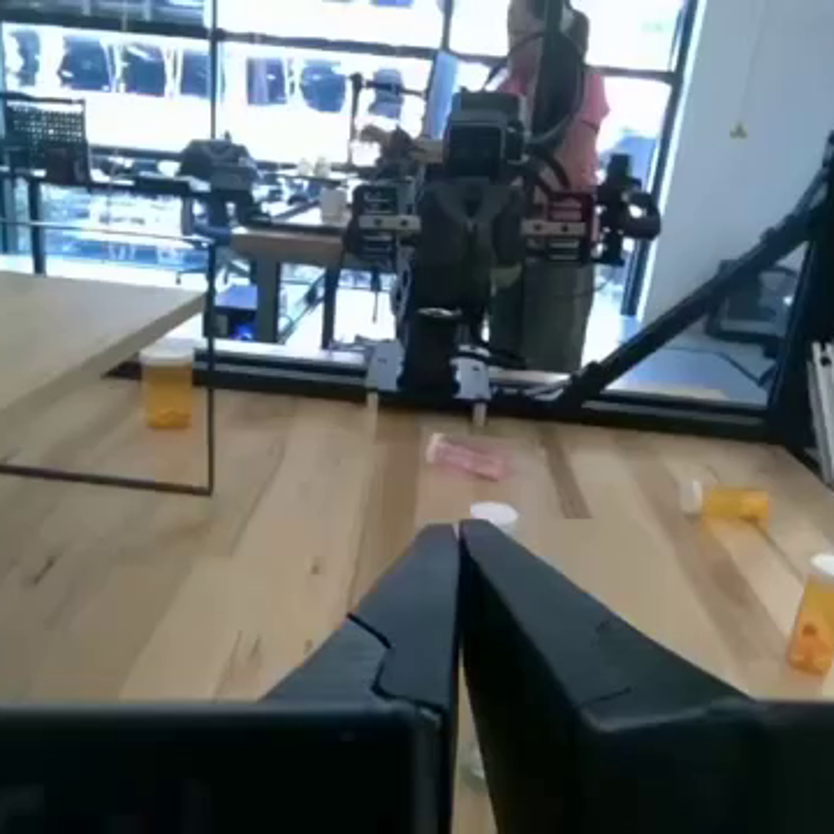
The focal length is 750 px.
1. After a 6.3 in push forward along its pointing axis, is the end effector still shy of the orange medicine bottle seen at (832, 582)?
Yes.
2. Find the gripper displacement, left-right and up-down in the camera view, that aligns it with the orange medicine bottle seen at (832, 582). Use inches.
8.6 right; 6.0 down
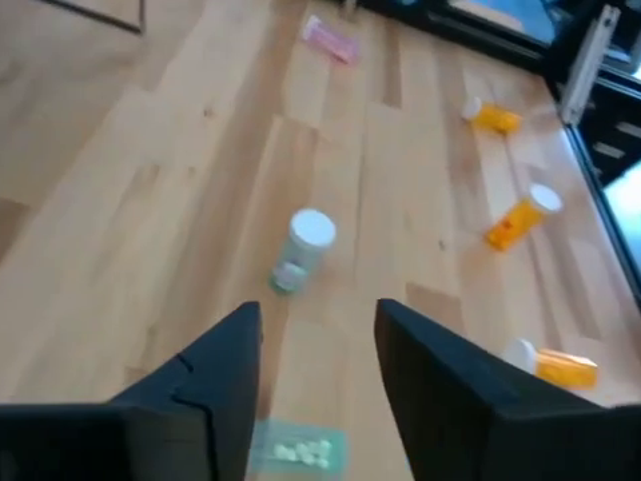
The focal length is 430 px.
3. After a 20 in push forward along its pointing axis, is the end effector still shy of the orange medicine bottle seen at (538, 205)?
No.
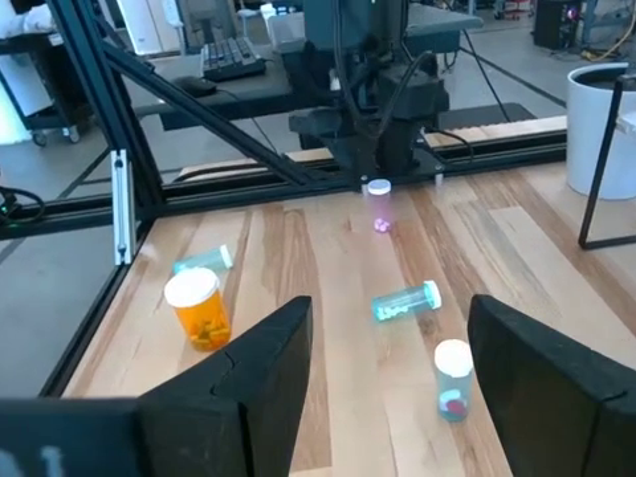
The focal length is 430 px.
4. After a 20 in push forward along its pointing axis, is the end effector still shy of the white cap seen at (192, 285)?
No.
